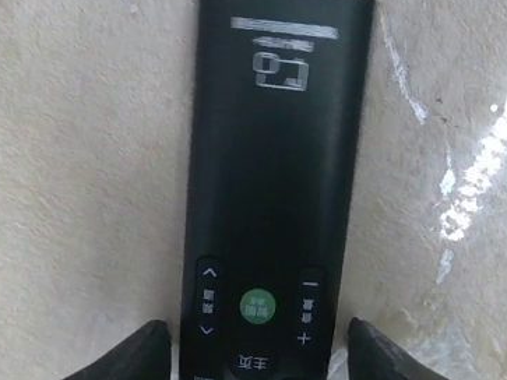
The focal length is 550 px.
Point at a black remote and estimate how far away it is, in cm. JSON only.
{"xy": [282, 53], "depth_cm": 11.9}
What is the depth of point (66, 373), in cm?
15.7
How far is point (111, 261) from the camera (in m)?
0.15
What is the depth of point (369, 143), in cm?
13.6
